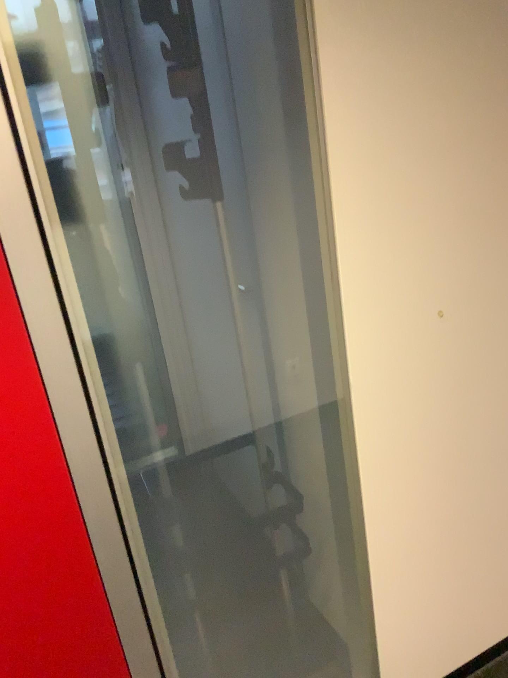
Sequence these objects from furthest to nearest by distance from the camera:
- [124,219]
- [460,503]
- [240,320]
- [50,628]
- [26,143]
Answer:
[124,219] > [240,320] > [460,503] > [50,628] > [26,143]

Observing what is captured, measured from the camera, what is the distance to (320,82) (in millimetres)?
919

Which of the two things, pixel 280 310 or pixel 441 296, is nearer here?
pixel 441 296

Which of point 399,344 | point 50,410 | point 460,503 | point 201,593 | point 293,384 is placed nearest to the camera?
point 50,410

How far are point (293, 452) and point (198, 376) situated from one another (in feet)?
3.06

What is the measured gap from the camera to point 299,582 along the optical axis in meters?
1.93

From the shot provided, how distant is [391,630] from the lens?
4.33ft

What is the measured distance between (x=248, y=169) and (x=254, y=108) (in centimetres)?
15

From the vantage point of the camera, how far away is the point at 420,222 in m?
1.08

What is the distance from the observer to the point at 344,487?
46.9 inches

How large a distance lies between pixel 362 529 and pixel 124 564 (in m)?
0.51

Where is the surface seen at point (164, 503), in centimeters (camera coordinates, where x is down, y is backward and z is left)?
(74, -244, 38)

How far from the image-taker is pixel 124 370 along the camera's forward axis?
3.71 ft

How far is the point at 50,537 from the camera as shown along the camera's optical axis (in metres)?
0.90

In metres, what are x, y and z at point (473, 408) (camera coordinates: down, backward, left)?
(0.17, -1.26, -0.50)

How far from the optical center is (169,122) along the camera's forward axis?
1.99 metres

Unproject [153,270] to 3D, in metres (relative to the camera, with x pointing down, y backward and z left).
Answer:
(-0.27, -2.50, 0.44)

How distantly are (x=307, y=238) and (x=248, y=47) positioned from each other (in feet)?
1.63

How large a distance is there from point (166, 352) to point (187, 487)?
63cm

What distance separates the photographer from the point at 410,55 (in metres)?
0.98

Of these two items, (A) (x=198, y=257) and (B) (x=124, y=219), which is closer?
(A) (x=198, y=257)

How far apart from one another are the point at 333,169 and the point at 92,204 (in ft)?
1.44

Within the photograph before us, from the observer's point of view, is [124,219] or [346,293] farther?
[124,219]
